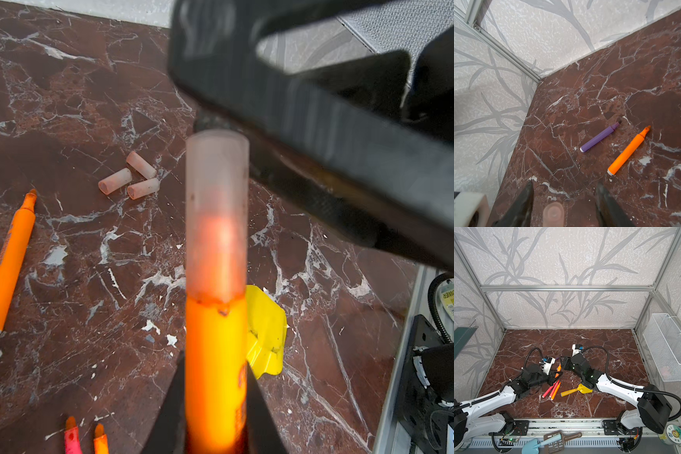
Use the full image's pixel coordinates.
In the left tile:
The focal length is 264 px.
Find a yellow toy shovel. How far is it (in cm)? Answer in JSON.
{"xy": [267, 336], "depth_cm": 26.1}
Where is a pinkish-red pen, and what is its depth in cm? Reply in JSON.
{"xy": [72, 441], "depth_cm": 17.0}
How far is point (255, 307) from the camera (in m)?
0.283
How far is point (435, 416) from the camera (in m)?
0.334
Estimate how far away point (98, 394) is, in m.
0.198
